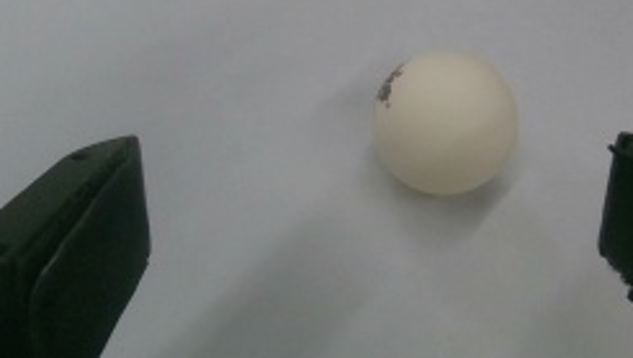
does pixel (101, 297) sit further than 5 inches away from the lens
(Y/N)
N.

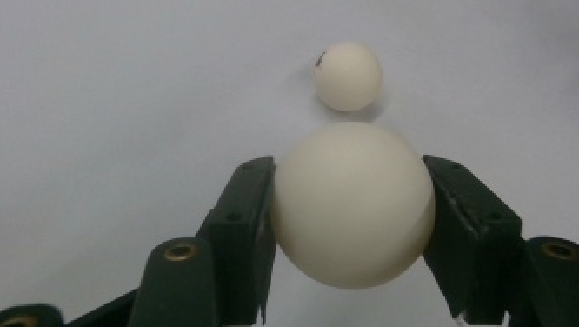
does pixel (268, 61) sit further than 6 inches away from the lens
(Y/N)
Y.

